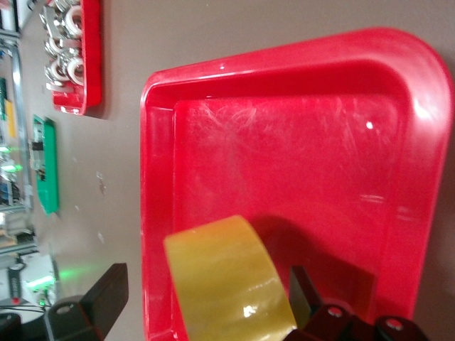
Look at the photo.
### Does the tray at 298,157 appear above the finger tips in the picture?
yes

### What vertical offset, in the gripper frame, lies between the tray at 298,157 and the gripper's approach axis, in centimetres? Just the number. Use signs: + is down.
-6.7

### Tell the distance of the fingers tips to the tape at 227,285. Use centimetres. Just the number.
2.2

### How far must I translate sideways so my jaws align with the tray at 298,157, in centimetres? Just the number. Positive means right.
5.6

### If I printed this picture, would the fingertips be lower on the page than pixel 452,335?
no

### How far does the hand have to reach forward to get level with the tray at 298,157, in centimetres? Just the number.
2.1

